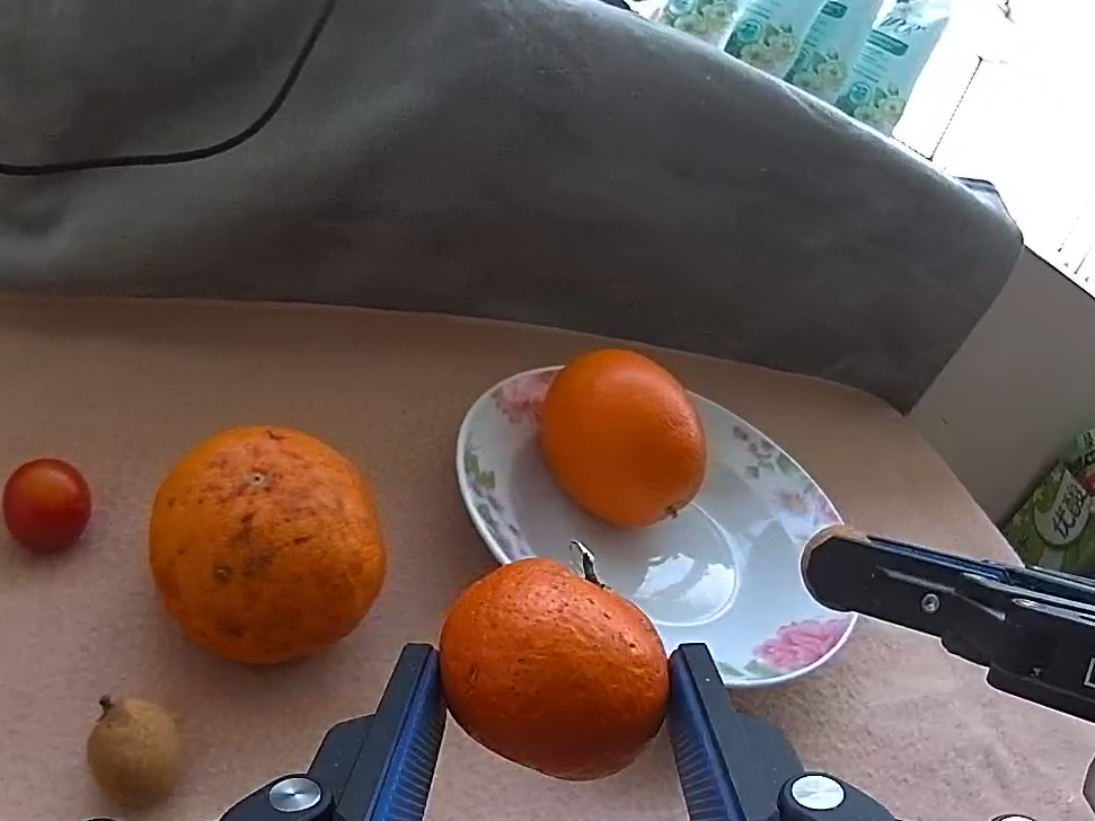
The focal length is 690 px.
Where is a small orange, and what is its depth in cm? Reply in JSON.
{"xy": [623, 439], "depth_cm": 26.1}
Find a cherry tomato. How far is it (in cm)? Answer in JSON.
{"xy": [46, 504], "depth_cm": 18.2}
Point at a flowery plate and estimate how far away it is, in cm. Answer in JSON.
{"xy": [716, 576], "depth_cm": 29.3}
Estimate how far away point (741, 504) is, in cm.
32.6
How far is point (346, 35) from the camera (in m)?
0.24
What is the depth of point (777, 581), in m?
0.29
